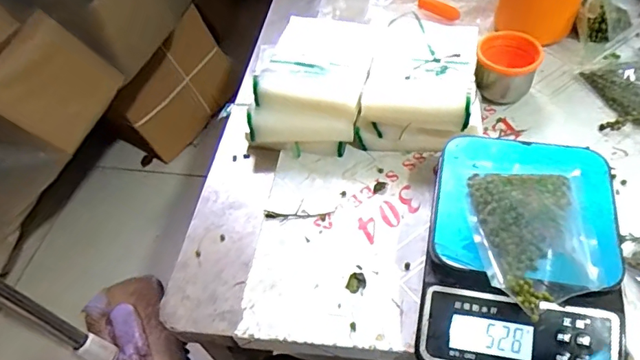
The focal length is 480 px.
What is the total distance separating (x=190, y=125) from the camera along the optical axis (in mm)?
1155

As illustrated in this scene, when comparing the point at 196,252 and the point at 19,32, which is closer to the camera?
the point at 196,252

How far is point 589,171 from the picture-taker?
1.322 feet

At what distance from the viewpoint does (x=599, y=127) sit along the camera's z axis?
1.658 feet

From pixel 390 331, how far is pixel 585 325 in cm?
15.0

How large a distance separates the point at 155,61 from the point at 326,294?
0.79 m

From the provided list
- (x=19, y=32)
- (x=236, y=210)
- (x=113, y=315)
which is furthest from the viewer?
(x=113, y=315)

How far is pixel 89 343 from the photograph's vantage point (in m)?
0.70

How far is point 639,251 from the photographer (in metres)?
0.40

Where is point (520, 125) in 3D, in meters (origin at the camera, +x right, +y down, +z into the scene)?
(0.224, -0.061, 0.521)

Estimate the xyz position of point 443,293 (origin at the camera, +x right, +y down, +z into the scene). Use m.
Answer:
(0.098, 0.090, 0.367)

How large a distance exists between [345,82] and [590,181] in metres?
0.26

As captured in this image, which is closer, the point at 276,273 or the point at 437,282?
the point at 437,282

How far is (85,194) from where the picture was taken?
1060 millimetres

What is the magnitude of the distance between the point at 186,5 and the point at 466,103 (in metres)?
0.80

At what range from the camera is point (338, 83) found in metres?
0.51

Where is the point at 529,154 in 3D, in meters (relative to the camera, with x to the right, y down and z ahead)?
(0.192, -0.023, 0.423)

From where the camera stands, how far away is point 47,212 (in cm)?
103.1

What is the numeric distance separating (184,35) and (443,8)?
654 millimetres

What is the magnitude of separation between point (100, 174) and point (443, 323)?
0.93 metres

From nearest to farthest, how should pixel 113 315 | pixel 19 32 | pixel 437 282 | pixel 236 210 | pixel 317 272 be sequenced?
1. pixel 437 282
2. pixel 317 272
3. pixel 236 210
4. pixel 19 32
5. pixel 113 315

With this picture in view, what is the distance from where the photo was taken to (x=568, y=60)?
583 millimetres

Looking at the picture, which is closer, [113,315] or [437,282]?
[437,282]
